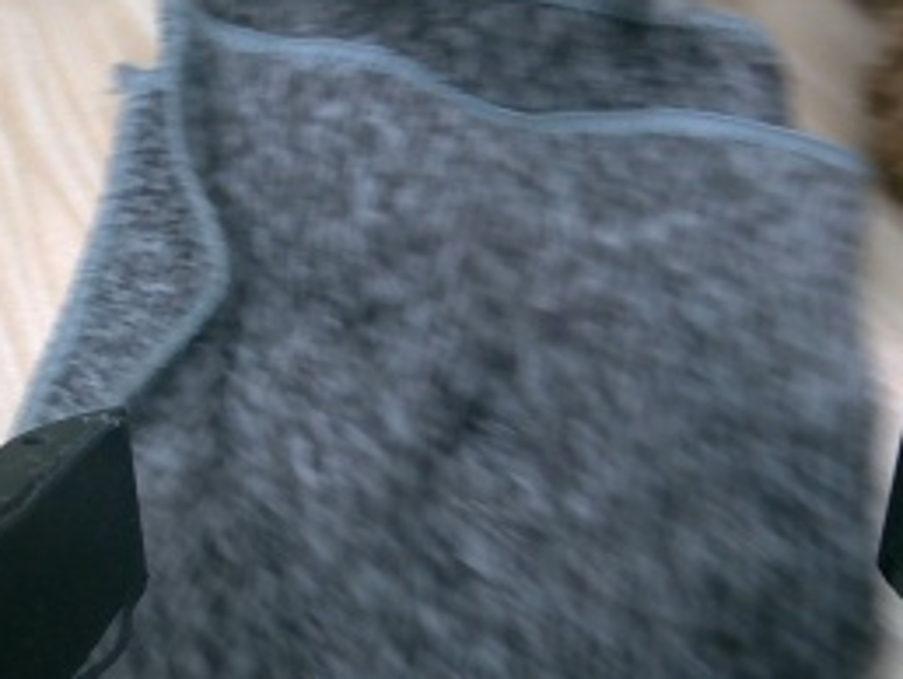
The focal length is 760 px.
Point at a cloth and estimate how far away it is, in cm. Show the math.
Location: (488, 435)
Edge pixels: (33, 381), (869, 381)
Apparent size = 869 − 33 = 836 px
Physical size ≈ 15.5 cm
Distance from the camera = focal length × physical size / apparent size = 760 × 15.5 / 836 = 14.1 cm
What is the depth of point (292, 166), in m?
0.168
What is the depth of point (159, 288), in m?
0.149
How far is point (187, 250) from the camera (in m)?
0.155
